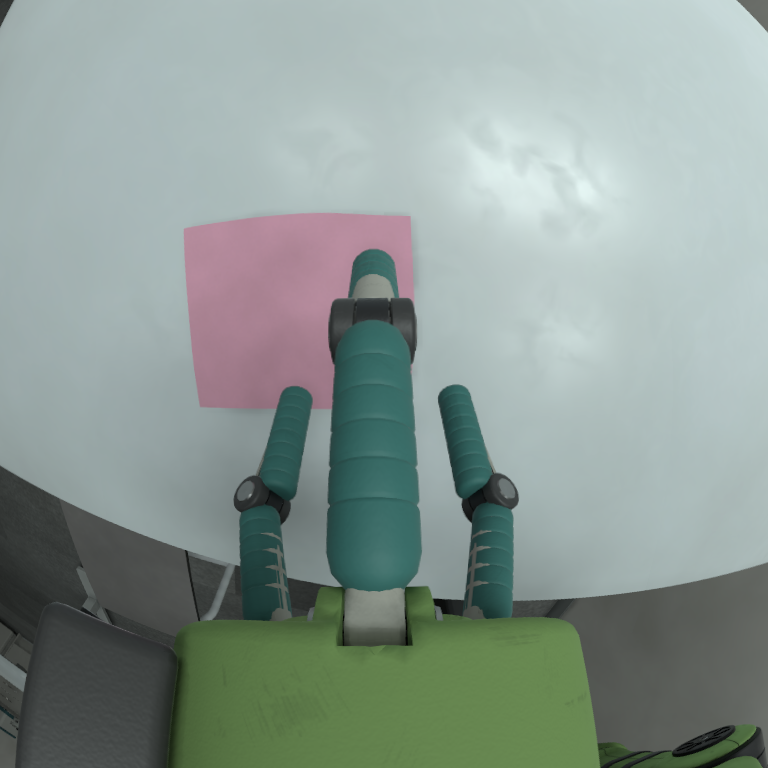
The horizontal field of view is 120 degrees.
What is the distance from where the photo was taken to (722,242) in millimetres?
189

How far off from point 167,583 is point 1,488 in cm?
189.4

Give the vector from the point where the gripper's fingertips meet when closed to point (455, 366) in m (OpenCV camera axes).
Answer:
(0.046, -0.008, 0.085)

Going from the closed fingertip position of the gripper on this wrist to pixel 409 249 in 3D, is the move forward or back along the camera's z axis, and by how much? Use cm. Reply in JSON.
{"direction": "forward", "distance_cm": 6.0}

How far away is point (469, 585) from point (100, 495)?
31.9 centimetres

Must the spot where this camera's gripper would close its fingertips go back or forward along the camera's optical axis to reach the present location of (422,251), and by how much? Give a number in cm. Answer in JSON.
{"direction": "forward", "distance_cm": 6.2}

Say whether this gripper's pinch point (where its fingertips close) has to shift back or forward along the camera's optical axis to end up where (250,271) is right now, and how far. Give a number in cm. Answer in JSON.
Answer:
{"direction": "forward", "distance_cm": 6.1}

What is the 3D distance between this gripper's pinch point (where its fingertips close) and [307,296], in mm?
91

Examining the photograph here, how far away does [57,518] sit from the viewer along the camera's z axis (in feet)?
3.926

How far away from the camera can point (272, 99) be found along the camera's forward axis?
160 millimetres

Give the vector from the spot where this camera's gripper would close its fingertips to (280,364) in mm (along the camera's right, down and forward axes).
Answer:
(-58, -9, 80)

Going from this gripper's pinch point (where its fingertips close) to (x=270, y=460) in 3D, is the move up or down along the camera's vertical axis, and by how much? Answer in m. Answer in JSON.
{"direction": "down", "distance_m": 0.029}

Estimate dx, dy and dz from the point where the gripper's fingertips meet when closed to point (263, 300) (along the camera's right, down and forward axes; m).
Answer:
(-0.066, -0.045, 0.067)

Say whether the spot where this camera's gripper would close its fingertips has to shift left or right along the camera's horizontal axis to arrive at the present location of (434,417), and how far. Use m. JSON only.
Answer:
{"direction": "right", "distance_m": 0.035}

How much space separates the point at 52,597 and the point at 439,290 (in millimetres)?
3007

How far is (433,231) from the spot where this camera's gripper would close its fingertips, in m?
0.105

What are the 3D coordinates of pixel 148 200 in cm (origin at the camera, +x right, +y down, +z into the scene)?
(-14.6, -11.4, 17.6)

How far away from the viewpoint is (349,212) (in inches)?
7.34

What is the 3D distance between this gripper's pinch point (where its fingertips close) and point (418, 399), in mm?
95

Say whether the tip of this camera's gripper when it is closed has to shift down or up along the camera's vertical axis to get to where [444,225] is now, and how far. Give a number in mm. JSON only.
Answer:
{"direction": "up", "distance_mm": 85}
